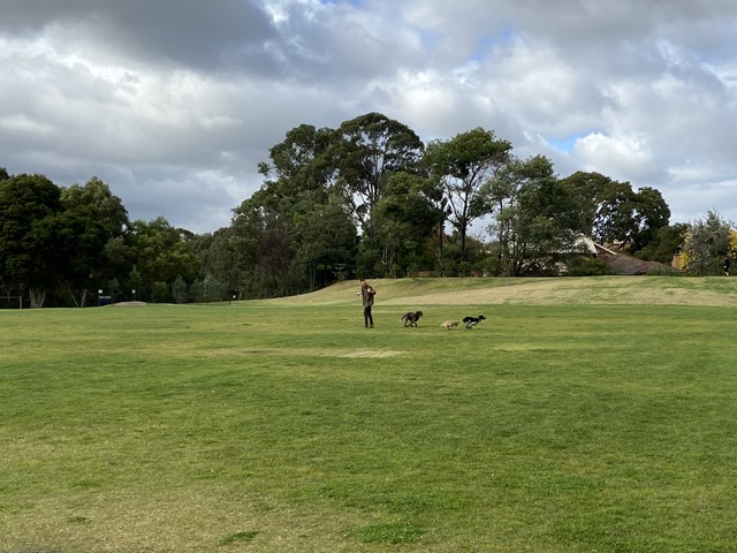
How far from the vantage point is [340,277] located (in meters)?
77.0

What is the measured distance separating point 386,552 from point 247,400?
6.43m

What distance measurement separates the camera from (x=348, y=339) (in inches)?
854

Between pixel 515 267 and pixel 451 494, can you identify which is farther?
pixel 515 267

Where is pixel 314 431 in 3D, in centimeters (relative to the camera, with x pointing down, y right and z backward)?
(195, -67, -871)

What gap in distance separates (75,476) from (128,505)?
4.12 ft

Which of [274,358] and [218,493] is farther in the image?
[274,358]

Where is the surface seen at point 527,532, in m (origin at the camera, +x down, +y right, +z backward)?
(1.94, 1.20, -5.23)

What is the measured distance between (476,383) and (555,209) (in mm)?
56423

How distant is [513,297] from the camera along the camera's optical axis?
159 ft

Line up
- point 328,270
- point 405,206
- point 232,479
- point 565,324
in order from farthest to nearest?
point 328,270 > point 405,206 > point 565,324 > point 232,479

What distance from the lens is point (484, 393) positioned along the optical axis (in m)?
11.3

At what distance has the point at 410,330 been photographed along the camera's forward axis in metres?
25.5

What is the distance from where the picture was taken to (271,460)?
24.3 ft

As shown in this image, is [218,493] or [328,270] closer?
[218,493]

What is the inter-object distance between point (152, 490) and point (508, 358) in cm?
1089

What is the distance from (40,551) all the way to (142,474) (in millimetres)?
1932

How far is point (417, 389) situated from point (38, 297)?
219 feet

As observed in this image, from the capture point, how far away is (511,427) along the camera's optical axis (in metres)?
8.75

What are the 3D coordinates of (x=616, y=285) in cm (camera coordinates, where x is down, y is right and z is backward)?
(63, 1807, -5038)

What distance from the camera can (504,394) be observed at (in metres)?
11.2

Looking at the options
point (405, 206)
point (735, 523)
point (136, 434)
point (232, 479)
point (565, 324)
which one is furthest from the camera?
point (405, 206)

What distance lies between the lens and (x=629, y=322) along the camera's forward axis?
28.2m
